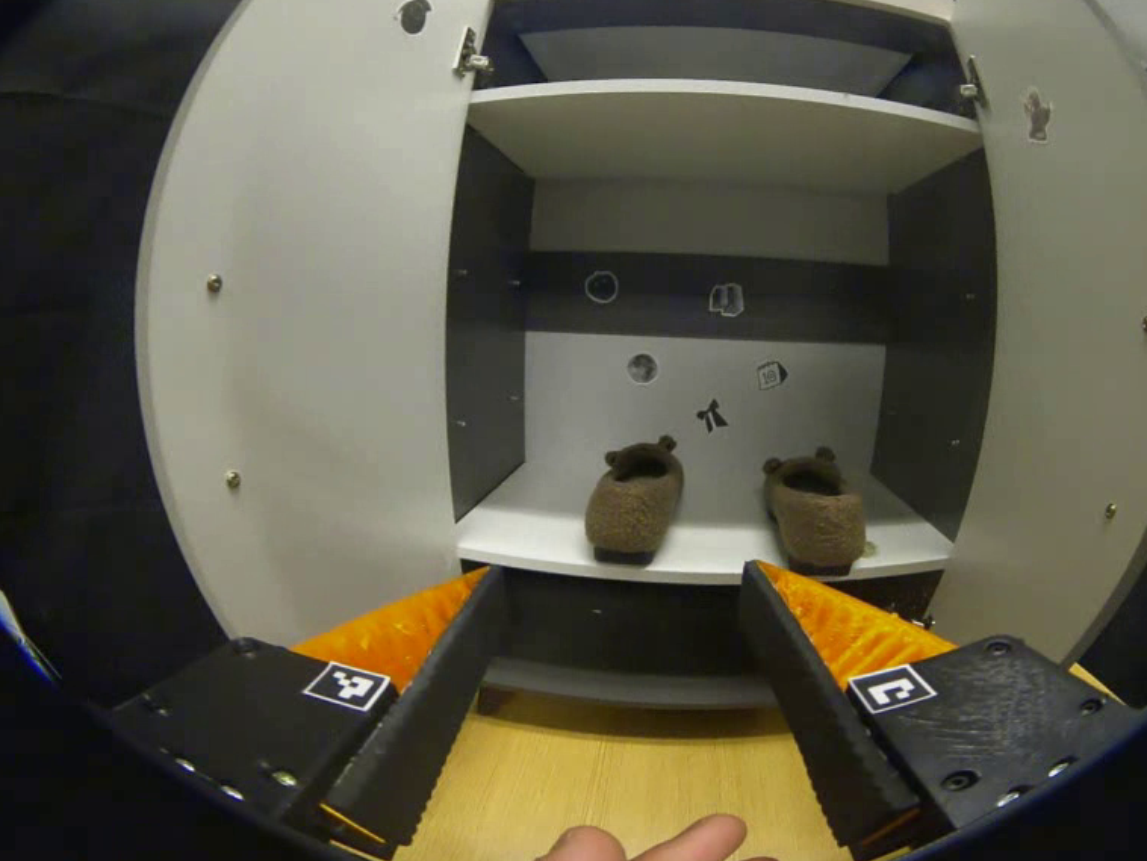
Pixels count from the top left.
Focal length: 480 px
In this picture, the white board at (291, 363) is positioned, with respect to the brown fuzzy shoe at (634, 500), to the left.
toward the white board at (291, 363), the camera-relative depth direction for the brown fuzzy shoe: closer
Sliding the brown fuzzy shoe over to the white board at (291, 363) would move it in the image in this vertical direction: up.
